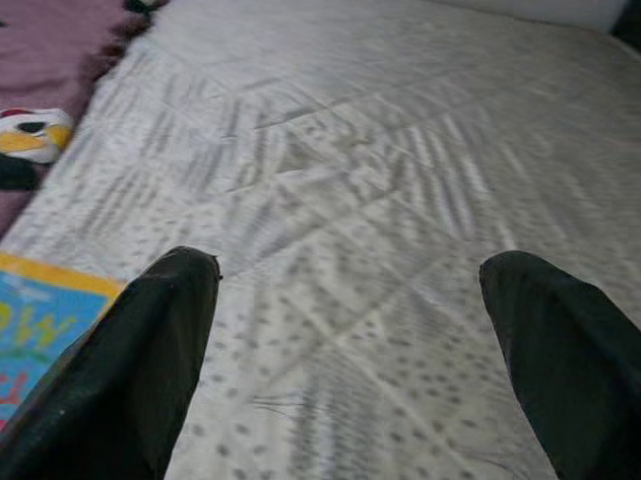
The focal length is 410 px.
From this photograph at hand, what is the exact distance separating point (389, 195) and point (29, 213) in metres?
0.350

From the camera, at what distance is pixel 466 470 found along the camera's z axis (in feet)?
0.869

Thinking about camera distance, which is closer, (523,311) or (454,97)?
(523,311)

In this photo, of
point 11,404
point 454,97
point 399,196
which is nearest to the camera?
point 11,404

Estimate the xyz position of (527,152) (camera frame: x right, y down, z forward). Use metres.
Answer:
(0.304, -0.128, 0.603)

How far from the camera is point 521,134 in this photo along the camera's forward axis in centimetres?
64.7

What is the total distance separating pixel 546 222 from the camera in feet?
1.578

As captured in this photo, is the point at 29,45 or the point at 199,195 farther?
the point at 29,45

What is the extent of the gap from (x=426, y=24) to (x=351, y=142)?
2.134 feet

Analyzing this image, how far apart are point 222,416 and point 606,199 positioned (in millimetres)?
551

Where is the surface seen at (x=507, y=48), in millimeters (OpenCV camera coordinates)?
(447, -460, 981)

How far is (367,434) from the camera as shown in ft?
0.888

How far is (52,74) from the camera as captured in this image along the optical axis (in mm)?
478

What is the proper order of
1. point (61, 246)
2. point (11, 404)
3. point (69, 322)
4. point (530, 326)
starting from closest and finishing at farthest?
point (530, 326) → point (11, 404) → point (69, 322) → point (61, 246)

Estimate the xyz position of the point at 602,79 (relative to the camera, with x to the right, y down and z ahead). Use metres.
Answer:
(0.639, -0.364, 0.931)

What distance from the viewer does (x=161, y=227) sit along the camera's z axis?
14.64 inches

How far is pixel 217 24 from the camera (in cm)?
76.0

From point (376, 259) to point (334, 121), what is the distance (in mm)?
259

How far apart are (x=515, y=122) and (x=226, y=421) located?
646 millimetres

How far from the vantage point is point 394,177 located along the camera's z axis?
494 mm

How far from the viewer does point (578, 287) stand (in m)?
0.074

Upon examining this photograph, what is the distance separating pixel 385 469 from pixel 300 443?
2.18 inches
